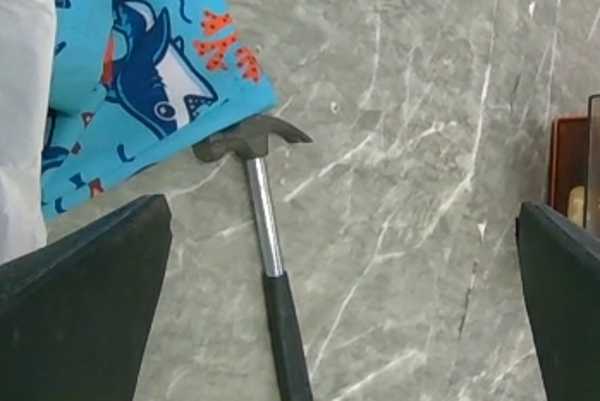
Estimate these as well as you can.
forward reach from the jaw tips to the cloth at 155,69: 143 millimeters
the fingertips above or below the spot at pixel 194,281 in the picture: above
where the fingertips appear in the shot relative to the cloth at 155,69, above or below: below
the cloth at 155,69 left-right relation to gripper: left
